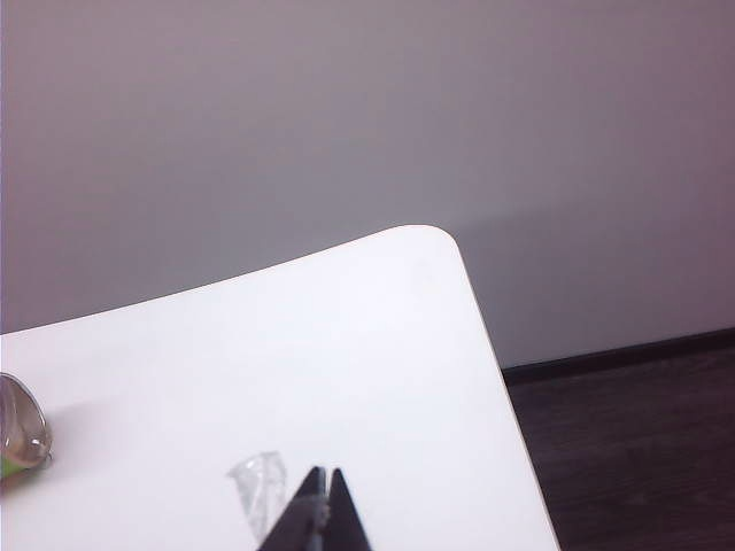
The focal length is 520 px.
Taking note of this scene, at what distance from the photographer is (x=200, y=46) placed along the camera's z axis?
66.3cm

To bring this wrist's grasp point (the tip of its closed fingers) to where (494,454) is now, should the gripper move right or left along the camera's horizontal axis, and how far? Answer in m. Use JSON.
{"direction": "right", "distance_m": 0.077}

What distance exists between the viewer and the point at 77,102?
700mm

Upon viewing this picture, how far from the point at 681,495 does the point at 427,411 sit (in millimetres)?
874

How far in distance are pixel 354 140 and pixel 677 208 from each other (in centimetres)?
54.9

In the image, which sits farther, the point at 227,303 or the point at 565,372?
the point at 565,372

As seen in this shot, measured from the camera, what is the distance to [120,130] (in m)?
0.730

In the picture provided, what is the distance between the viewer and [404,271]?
0.433m

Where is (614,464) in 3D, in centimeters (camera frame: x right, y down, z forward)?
(46.7, 37.0, 101.8)

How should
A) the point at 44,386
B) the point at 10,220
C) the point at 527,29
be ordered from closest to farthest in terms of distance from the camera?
the point at 44,386 → the point at 527,29 → the point at 10,220

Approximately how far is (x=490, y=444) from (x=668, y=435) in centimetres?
92.1

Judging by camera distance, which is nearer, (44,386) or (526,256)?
(44,386)

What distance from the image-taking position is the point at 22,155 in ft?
2.444

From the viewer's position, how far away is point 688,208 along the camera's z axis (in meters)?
0.872

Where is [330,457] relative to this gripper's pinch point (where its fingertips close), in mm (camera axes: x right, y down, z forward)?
(-18, 75, 224)

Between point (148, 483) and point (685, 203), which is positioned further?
point (685, 203)

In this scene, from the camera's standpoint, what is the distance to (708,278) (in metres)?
0.988

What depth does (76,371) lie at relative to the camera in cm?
43.5

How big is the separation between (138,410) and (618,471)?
3.074 feet

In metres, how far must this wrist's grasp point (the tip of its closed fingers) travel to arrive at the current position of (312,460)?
0.239

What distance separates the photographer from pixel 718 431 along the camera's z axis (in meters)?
1.016

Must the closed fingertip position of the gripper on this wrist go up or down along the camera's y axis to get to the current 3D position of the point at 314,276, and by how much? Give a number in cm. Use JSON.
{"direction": "up", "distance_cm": 3.5}

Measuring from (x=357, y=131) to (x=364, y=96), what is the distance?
5.1 centimetres

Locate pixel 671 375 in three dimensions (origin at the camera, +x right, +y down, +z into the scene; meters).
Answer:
(0.636, 0.219, 1.124)

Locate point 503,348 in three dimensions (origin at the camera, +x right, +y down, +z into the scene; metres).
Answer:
(0.271, 0.156, 1.092)

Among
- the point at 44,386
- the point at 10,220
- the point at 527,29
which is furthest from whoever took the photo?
the point at 10,220
